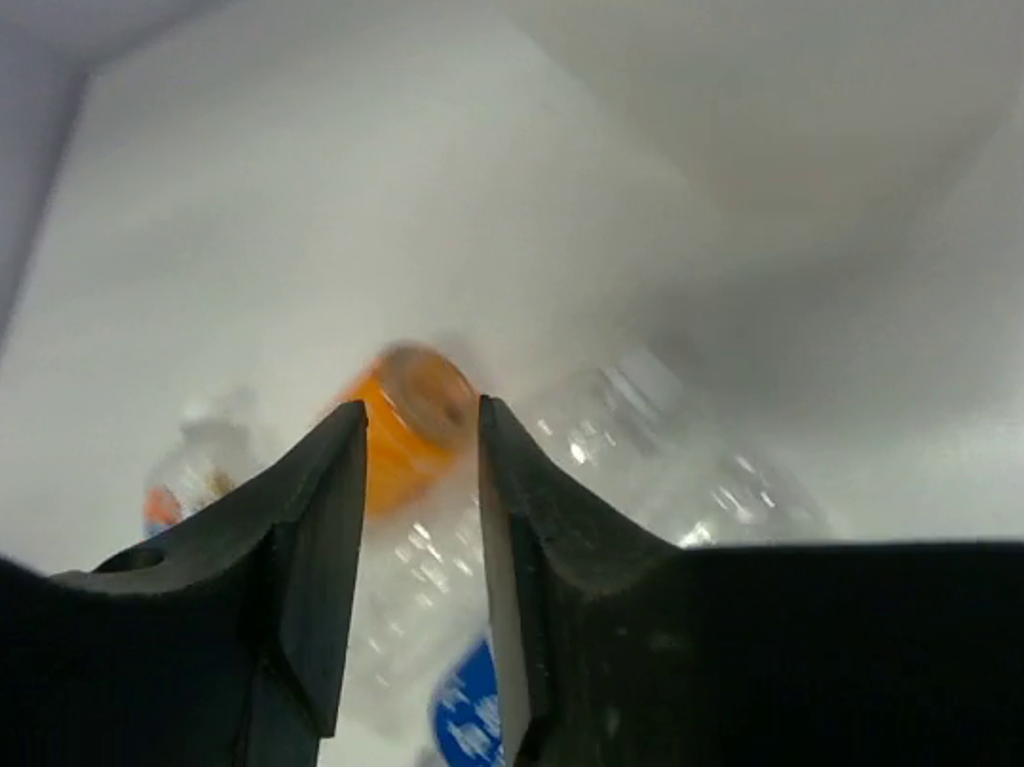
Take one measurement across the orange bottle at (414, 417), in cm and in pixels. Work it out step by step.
Physical span ≈ 6.9 cm
Edge pixels: (399, 345), (430, 488)
Span in the image = √((430 − 399)² + (488 − 345)²) = 146 px
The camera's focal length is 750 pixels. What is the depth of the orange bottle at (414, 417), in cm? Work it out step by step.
Depth = focal length × physical span / span in the image = 750 × 6.9 / 146 = 35.4 cm
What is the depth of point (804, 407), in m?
0.30
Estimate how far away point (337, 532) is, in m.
0.11
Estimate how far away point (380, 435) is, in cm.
34.5
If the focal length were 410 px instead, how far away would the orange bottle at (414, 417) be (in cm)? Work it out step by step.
Depth = focal length × physical span / span in the image = 410 × 6.9 / 146 = 19.4 cm
